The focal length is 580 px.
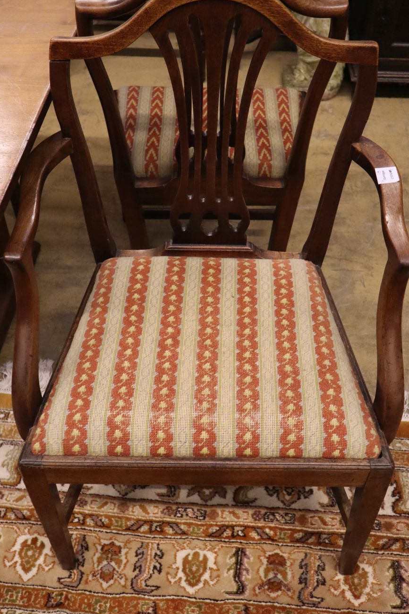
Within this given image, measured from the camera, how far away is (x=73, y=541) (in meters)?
1.39

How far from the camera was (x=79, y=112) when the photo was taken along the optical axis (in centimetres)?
259

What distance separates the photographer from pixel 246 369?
107 cm

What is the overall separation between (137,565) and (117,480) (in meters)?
0.41

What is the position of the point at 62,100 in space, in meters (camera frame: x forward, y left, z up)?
(1.06, 0.26, 0.38)

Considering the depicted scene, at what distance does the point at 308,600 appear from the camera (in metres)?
1.30

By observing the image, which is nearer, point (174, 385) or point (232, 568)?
point (174, 385)

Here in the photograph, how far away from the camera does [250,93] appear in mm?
1083

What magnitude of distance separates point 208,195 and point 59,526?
0.75m

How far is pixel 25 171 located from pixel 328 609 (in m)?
1.12

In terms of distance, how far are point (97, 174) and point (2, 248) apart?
0.69 metres

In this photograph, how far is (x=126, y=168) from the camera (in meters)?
1.40

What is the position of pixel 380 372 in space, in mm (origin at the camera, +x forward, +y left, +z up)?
(1023, -309, -114)

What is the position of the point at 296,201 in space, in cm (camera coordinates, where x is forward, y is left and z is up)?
(156, -25, 28)

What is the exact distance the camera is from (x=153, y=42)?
302 cm

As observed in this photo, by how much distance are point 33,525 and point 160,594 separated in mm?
353

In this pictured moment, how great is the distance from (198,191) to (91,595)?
93 cm

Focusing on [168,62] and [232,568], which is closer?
[168,62]

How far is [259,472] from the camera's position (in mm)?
1033

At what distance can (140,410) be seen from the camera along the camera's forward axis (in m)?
1.01

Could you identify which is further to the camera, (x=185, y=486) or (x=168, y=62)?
(x=185, y=486)
